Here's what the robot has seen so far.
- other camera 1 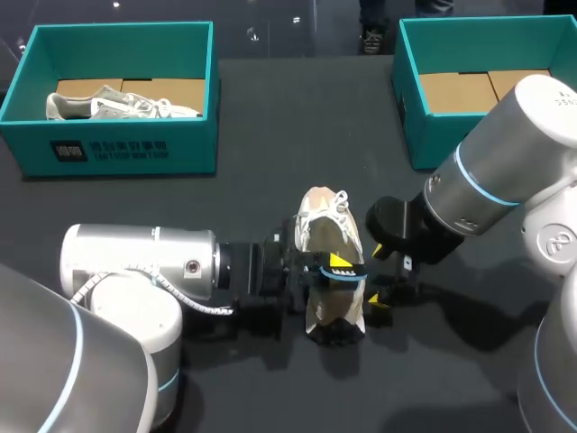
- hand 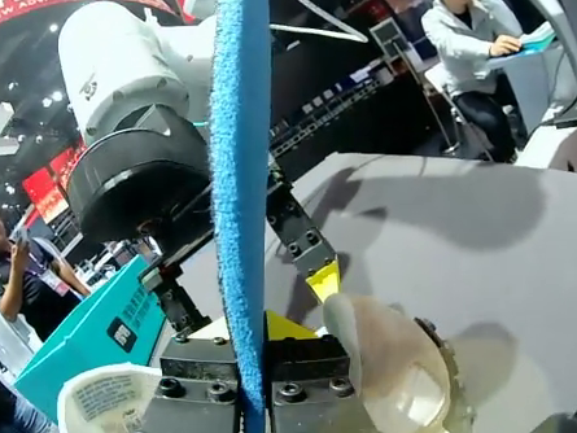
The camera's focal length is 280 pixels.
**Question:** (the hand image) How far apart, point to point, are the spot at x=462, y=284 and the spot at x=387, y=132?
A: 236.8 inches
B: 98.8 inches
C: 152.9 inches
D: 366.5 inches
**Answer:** B

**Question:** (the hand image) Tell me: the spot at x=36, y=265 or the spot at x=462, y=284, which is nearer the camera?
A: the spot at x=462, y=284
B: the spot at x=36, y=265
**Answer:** A

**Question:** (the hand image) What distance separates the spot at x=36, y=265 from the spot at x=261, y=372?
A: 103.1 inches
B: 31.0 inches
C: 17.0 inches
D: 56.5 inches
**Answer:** D

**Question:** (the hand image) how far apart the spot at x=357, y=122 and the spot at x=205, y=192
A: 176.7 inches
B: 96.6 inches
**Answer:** B

